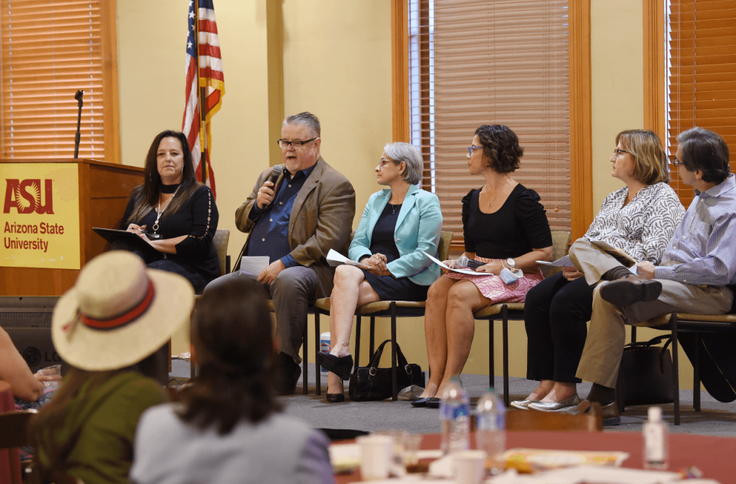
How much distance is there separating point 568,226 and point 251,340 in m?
7.90

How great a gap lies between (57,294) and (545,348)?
2988mm

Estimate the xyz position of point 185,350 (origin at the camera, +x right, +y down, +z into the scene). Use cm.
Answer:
(-141, 84, 1227)

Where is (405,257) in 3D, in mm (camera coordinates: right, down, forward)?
(197, 83, 8492)

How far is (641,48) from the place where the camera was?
947 cm

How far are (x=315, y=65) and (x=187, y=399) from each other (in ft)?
30.8

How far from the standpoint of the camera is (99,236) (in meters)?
9.32

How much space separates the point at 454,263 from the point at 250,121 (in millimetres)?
3788

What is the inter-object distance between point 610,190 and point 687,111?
0.70 meters

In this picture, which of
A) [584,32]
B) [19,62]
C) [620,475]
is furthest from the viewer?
[19,62]

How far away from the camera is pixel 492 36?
10.5 m

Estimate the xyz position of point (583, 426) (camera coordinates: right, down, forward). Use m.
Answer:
(0.50, 0.43, 3.73)

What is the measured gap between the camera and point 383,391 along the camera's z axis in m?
8.48

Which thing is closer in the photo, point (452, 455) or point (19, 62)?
point (452, 455)

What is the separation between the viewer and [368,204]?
9.23 metres

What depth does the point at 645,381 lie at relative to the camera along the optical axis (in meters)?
7.57

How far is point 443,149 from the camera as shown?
35.7 feet

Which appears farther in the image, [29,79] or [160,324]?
[29,79]

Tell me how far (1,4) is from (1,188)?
4.00 meters

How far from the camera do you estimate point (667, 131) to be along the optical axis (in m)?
9.46

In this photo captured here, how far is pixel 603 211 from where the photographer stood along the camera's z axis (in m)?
7.91

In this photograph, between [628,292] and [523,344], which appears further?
[523,344]

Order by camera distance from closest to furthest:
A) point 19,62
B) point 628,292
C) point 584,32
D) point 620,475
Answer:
1. point 620,475
2. point 628,292
3. point 584,32
4. point 19,62
